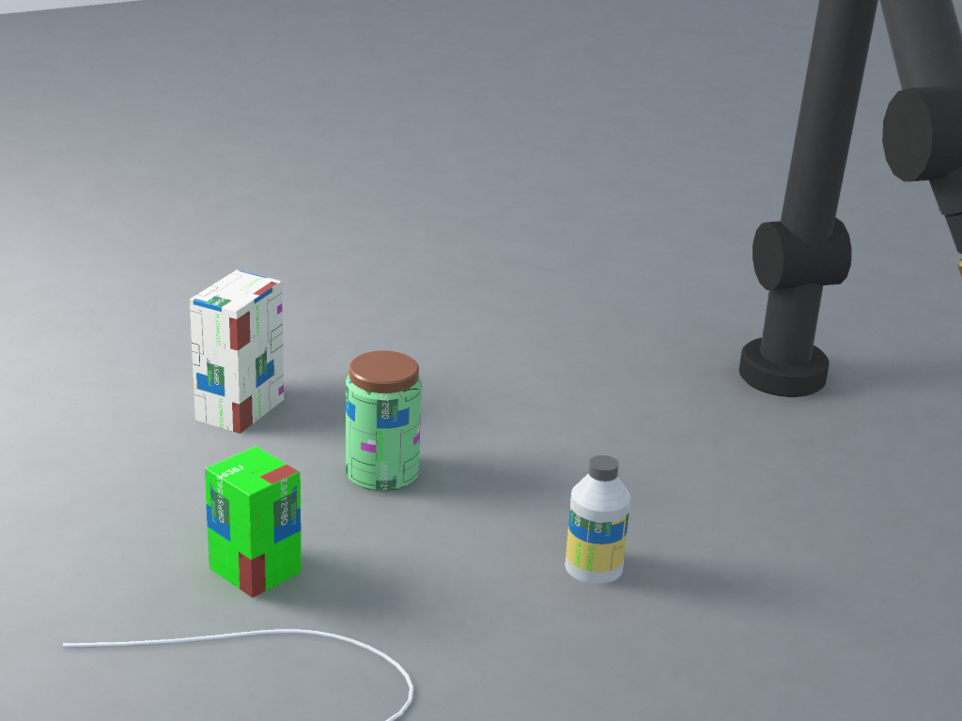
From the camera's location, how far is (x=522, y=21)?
11.666ft

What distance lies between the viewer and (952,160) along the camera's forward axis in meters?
1.40

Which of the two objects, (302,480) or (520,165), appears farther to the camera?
(520,165)

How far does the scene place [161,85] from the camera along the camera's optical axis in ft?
9.82

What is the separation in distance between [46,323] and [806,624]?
1.10 m

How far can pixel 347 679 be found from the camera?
1.42 metres

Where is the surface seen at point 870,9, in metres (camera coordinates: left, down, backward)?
(-0.447, -0.403, -1.736)

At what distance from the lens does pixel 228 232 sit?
2.36 m

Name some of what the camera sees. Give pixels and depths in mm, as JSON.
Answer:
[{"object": "bottle", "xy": [597, 524], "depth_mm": 1541}]

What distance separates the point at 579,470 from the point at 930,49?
2.041ft

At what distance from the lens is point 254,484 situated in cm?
148.6

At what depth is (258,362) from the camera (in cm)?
181.1

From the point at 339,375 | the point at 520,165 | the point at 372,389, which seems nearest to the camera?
the point at 372,389

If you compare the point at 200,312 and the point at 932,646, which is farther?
the point at 200,312

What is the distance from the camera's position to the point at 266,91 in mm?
2992

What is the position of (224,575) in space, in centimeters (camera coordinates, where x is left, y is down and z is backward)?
(26.2, 22.1, -154.9)

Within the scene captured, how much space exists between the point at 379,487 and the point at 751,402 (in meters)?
0.53

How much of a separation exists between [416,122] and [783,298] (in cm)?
113.4
